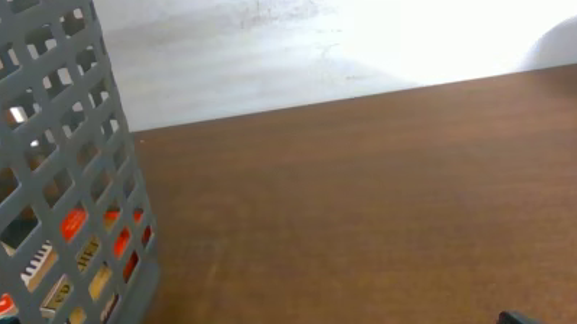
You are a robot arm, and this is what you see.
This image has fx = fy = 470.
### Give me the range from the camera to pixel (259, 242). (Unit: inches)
16.0

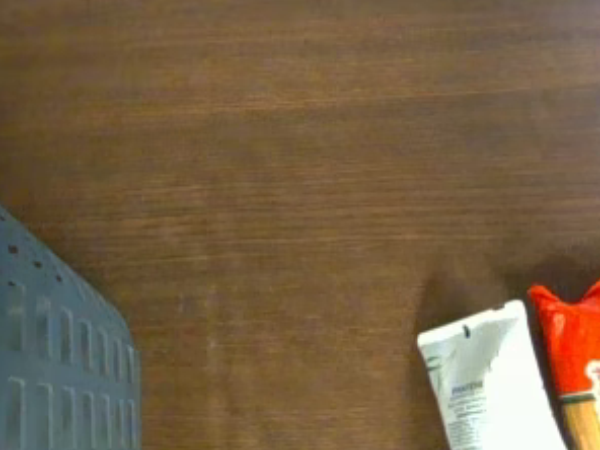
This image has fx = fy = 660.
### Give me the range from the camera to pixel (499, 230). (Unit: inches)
16.5

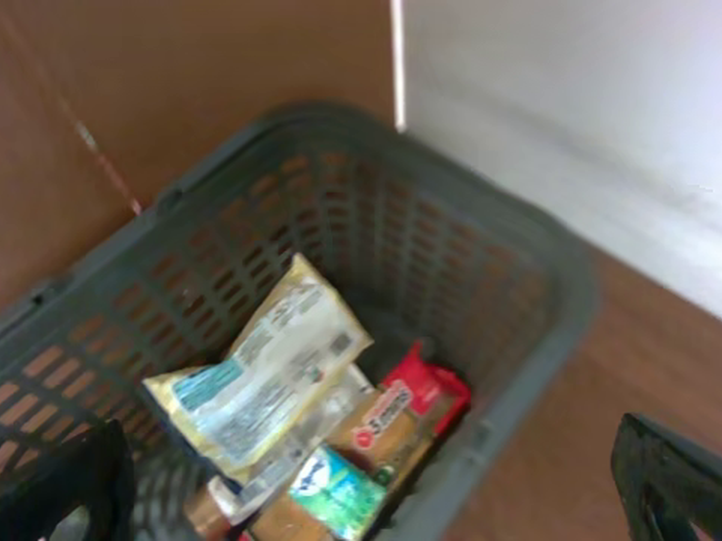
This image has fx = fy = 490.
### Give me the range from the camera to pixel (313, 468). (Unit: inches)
17.5

